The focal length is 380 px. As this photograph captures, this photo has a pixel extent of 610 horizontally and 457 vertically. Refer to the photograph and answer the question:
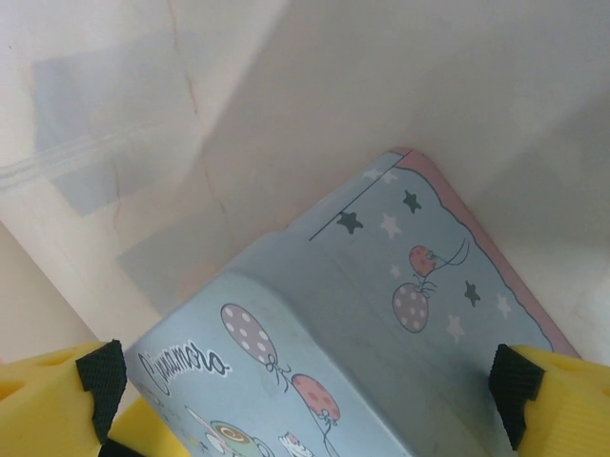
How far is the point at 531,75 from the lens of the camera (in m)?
0.091

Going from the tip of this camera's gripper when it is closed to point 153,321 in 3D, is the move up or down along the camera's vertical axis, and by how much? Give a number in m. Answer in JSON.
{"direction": "down", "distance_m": 0.062}

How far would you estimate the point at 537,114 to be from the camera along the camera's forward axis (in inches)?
3.72

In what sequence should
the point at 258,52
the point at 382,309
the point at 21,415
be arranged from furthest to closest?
1. the point at 258,52
2. the point at 382,309
3. the point at 21,415

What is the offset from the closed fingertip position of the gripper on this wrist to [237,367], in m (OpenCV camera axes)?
(-0.018, 0.002, 0.001)

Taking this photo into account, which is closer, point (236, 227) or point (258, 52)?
point (258, 52)

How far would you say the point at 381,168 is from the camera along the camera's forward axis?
0.345 feet

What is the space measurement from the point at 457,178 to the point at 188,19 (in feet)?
0.395

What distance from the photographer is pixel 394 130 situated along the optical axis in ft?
0.394

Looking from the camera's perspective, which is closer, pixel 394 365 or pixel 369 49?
pixel 394 365

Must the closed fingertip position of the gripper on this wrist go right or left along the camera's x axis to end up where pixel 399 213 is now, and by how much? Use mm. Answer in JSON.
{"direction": "right", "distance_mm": 24}

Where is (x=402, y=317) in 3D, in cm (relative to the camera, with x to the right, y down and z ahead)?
(2.3, 2.1, 8.7)

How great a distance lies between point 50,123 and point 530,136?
0.321 metres

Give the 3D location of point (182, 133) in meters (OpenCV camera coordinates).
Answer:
(-0.061, -0.048, 0.189)

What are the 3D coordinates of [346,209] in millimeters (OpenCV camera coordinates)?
(10, -4, 90)

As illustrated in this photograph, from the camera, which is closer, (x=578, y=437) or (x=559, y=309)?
(x=578, y=437)

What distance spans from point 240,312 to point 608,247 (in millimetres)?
99

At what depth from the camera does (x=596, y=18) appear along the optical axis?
0.262 feet

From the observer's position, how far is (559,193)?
0.330 feet

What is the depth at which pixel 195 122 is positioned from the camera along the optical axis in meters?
0.179

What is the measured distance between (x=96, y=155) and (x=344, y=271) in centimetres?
24.7

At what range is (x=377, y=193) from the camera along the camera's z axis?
97mm

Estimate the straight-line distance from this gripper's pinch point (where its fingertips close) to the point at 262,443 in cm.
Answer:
3.8

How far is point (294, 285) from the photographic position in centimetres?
7.5

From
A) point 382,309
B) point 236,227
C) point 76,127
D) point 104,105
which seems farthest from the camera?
point 76,127

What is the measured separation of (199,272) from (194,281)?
0.015m

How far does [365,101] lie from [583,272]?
0.271 feet
